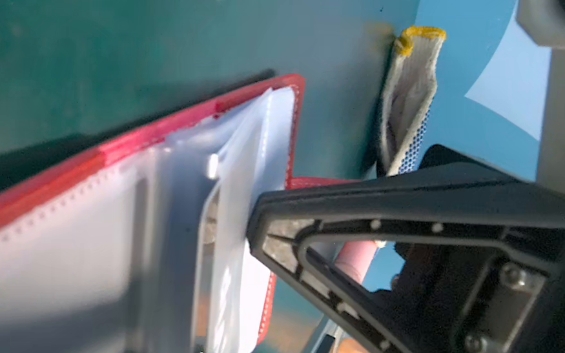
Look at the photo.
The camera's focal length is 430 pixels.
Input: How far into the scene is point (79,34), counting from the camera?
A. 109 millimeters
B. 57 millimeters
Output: B
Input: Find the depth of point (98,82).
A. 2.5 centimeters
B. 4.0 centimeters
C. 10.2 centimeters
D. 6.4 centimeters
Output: D
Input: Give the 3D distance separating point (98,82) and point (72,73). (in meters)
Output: 0.006 meters
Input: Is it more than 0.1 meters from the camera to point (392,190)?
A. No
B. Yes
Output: B
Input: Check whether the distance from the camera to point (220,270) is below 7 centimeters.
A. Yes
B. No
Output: B
